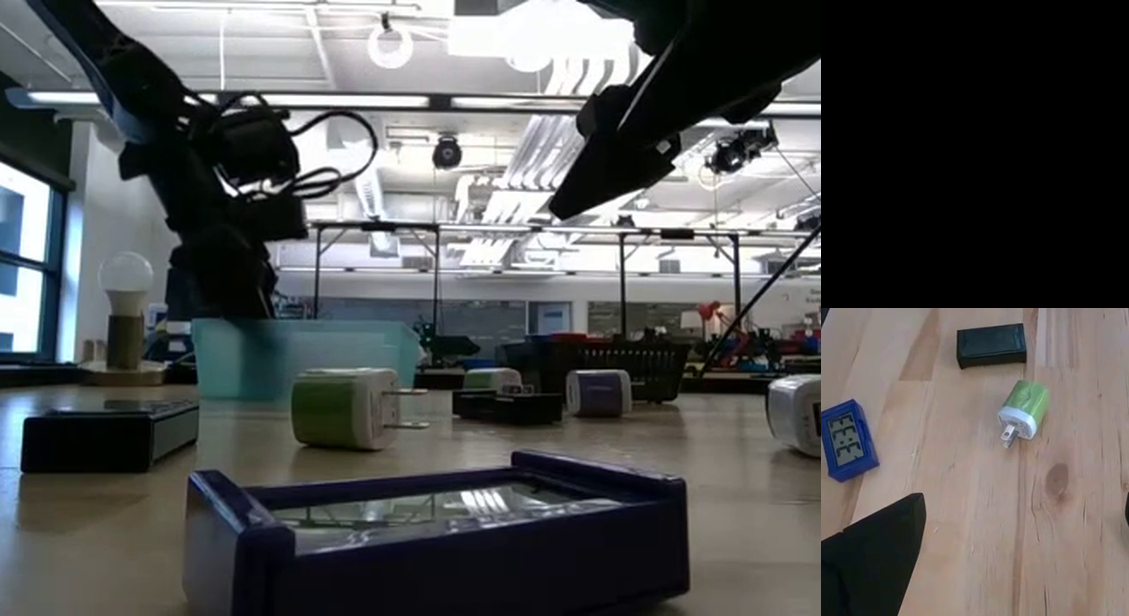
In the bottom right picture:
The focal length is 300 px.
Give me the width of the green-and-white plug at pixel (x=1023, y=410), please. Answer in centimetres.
3.2 centimetres
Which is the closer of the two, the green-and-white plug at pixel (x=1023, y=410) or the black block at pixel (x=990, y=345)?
the green-and-white plug
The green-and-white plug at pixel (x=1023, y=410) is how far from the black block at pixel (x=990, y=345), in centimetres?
8.4 centimetres
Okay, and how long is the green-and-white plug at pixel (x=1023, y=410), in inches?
2.1 inches
